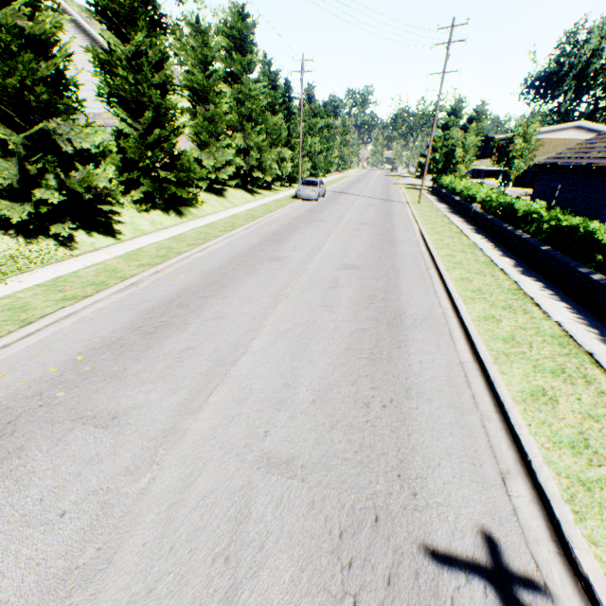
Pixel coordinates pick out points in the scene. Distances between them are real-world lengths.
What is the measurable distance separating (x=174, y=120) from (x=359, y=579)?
1687 centimetres

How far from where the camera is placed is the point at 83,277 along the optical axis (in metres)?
8.62

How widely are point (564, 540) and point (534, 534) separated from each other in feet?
0.81

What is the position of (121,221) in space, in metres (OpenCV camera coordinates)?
(-7.95, -3.59, 13.28)

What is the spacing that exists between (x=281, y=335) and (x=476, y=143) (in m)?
42.6

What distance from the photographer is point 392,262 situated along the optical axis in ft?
36.6

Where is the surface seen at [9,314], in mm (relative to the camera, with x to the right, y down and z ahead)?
(-6385, 258, 6602)

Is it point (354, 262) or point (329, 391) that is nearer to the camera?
point (329, 391)

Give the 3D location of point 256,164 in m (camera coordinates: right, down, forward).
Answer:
(-3.66, -10.84, 23.69)

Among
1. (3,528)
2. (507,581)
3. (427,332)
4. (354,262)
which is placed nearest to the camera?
(507,581)

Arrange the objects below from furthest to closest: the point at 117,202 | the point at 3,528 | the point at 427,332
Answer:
the point at 117,202, the point at 427,332, the point at 3,528

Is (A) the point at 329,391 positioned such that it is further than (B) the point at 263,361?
No

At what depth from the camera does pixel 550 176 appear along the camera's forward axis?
54.2 feet

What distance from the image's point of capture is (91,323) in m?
6.61

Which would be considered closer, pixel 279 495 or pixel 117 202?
pixel 279 495

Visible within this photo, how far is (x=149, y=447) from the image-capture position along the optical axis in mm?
3867

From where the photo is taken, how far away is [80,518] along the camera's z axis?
3.10m

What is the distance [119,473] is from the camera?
11.6 feet

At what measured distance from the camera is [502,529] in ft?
10.3

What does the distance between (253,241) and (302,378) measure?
30.2 ft

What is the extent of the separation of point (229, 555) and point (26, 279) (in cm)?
939

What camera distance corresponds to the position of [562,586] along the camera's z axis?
108 inches

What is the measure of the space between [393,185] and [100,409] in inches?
1892
